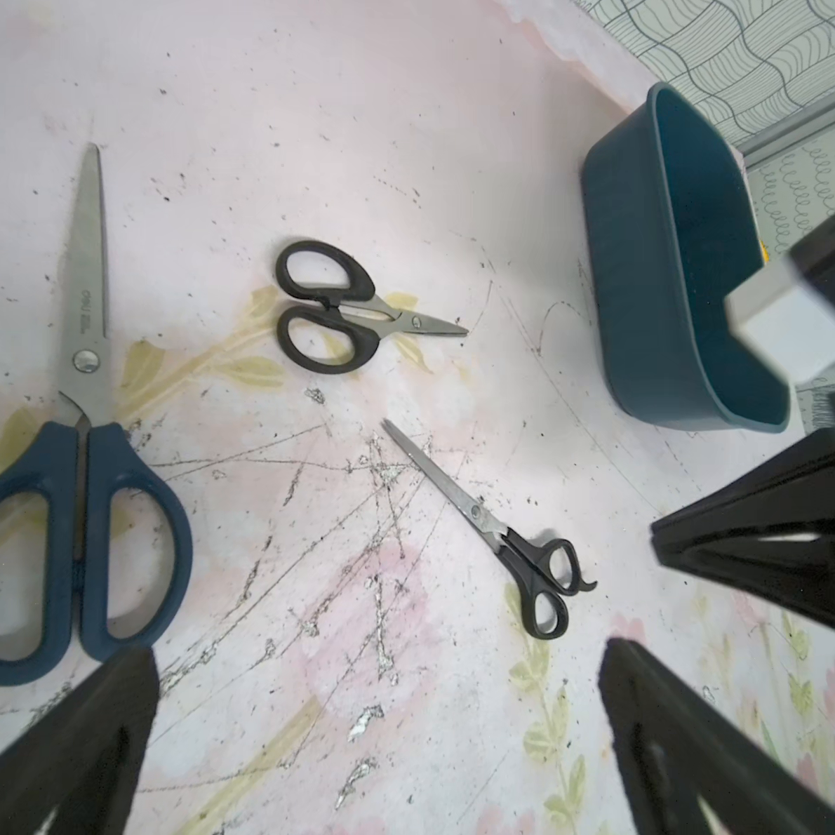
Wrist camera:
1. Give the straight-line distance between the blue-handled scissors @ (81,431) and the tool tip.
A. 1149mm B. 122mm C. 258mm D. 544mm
B
